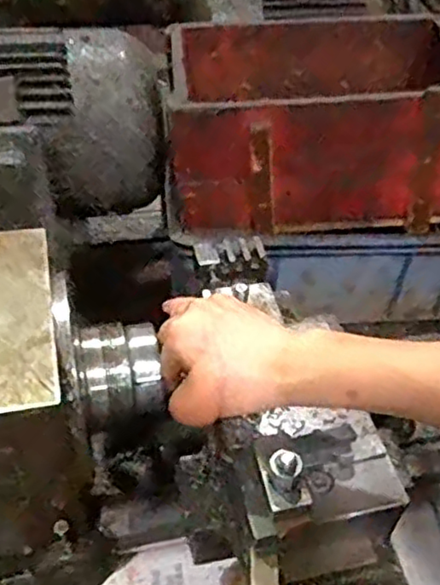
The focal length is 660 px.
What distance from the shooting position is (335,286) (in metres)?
0.80

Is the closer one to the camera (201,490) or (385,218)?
(201,490)

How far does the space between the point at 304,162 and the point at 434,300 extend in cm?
28.1

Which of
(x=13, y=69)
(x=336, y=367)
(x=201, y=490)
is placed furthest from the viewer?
(x=13, y=69)

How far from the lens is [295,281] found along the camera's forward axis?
2.534 feet

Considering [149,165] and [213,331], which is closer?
[213,331]

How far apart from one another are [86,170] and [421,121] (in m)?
0.35

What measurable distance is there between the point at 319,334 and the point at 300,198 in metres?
0.34

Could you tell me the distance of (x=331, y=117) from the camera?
667 millimetres

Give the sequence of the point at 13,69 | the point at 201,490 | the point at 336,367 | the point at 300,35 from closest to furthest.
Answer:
the point at 336,367
the point at 201,490
the point at 13,69
the point at 300,35

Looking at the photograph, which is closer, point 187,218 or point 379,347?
point 379,347

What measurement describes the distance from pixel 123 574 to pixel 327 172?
45.1 centimetres

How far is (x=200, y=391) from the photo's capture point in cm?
41.8

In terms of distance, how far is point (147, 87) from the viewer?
0.71m

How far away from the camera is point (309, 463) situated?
0.45 meters

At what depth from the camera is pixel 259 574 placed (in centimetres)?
42.4

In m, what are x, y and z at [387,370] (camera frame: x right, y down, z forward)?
(0.099, 0.046, 0.380)

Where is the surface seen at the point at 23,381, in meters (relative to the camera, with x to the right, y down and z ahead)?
(-0.112, 0.051, 0.381)

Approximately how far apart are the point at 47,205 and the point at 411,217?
0.39 meters

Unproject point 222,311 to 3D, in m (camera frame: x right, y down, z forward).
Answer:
(0.002, 0.012, 0.428)

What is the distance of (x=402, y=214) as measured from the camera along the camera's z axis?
73.2 centimetres

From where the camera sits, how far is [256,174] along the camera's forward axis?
0.70m

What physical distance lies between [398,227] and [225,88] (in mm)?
296
